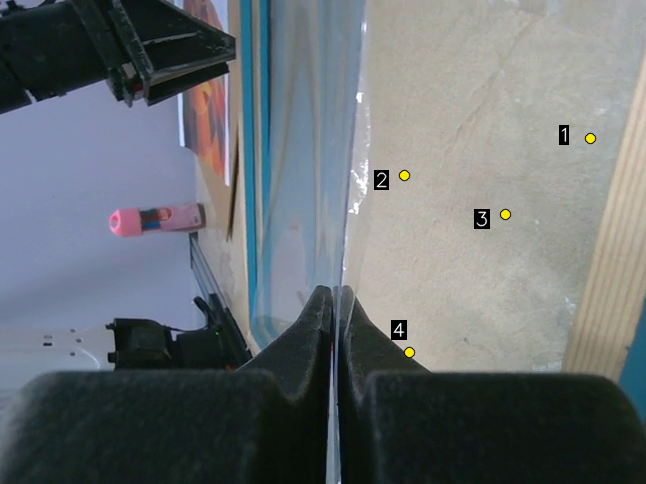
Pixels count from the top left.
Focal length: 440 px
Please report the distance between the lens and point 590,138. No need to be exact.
12 cm
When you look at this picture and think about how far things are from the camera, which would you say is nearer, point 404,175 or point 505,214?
Point 505,214
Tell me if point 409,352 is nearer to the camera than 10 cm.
Nope
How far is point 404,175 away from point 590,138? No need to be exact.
9 cm
